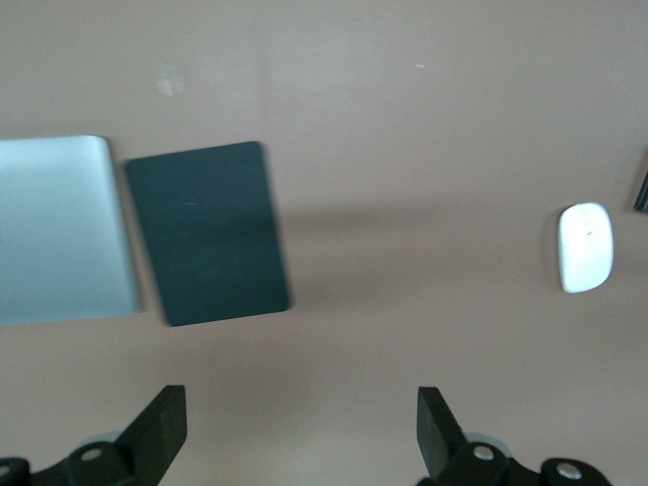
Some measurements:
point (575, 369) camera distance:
53.9 centimeters.
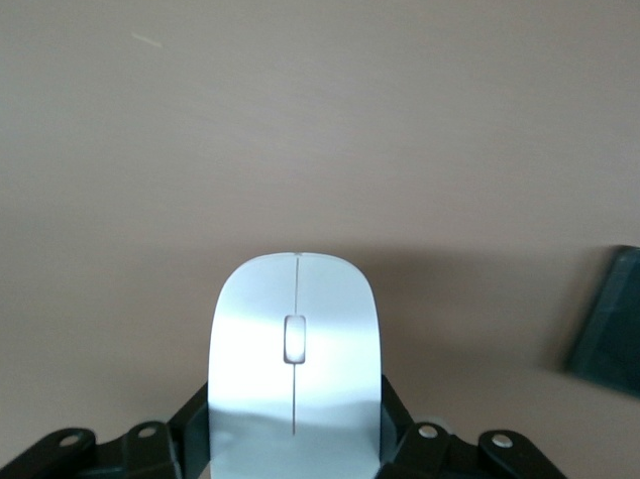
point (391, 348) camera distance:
24.7 centimeters.
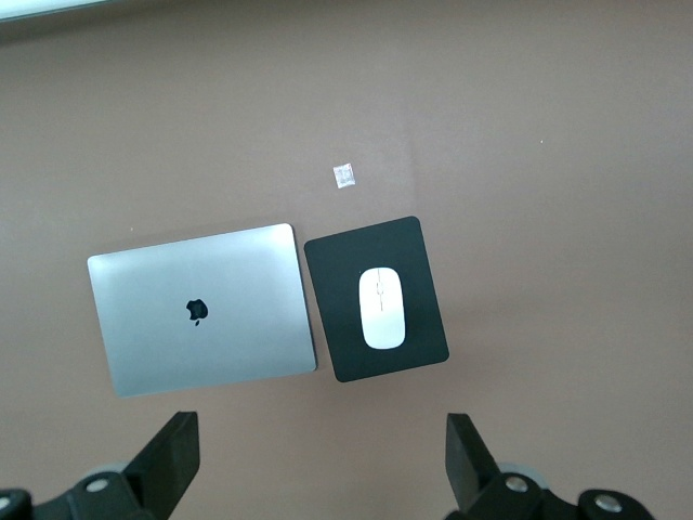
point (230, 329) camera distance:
59.2 centimeters.
